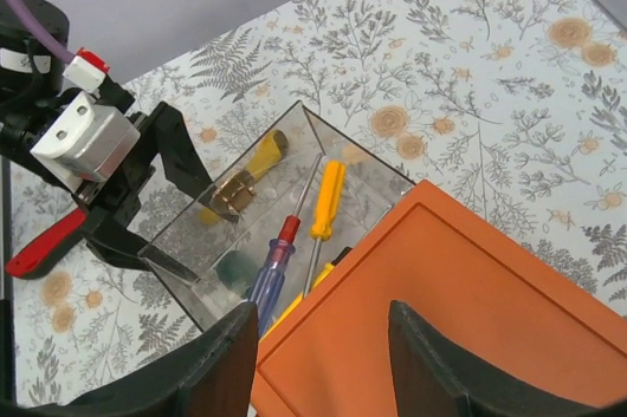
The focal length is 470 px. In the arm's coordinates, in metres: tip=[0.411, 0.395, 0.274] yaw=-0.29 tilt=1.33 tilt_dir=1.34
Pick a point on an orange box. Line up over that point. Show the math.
Orange box: at (433, 256)
Going straight down, the gripper lands at: (374, 374)
Offset right in the picture ≈ 0.036 m
Offset up in the picture ≈ 0.063 m
Picture right, in the arm's axes = (cos(yaw), sin(yaw)) = (cos(-0.29), sin(-0.29)) = (0.958, -0.286)
Picture up, in the arm's axes = (-sin(yaw), cos(yaw)) = (0.286, 0.958)
Move = offset right × picture right + offset up × picture up = 0.036 × (0.958, -0.286) + 0.063 × (0.286, 0.958) = (0.053, 0.050) m
Goal = tip + move = (0.411, 0.395) + (0.053, 0.050) = (0.464, 0.445) m
Distance to move = √(0.053² + 0.050²) = 0.073 m
Lined up before moving (within 0.02 m)? 0.073 ≥ 0.02, so no
